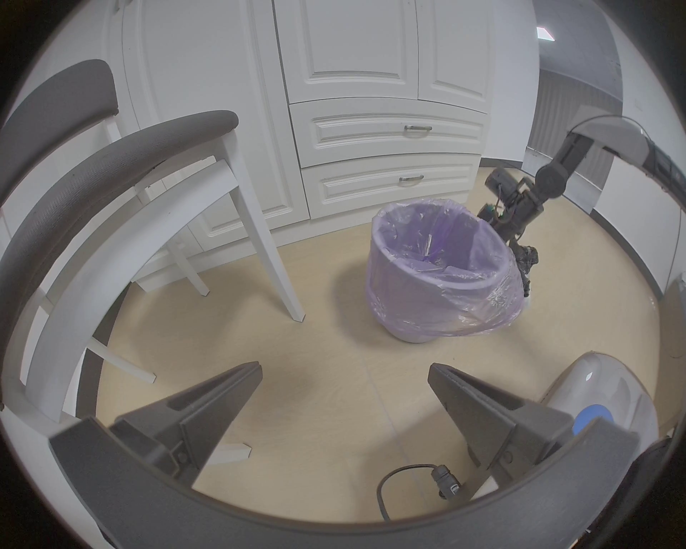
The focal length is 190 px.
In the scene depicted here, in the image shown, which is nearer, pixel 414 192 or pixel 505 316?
pixel 505 316

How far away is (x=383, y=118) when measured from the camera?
447mm

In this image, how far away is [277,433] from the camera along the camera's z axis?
0.937ft

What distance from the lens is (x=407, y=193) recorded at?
67.7 cm

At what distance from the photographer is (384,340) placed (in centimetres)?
41.1

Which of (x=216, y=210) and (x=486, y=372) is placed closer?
(x=486, y=372)

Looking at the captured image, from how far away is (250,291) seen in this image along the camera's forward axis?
54.1 centimetres

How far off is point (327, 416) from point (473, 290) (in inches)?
13.35

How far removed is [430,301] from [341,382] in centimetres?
25.7

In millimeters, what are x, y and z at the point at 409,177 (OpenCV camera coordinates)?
(250, -367, 623)

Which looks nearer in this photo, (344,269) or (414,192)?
(344,269)

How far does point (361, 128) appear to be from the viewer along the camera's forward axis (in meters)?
0.46

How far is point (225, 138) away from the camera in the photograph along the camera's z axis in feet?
0.53

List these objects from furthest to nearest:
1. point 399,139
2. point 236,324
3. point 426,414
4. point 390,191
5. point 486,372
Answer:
1. point 390,191
2. point 399,139
3. point 236,324
4. point 486,372
5. point 426,414

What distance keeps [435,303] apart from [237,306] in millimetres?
525

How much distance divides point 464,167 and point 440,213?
22.30 inches

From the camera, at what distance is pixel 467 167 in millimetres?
653

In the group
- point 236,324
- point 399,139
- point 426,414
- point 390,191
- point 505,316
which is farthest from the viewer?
point 390,191

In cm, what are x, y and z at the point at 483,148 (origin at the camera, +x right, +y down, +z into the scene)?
(62.3, -56.2, 59.0)

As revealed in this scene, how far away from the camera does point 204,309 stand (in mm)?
504

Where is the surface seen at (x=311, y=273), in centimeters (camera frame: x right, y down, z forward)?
(-9.9, -0.6, 57.2)

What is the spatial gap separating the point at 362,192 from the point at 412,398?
62.5 centimetres

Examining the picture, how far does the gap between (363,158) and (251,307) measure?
1.879 ft
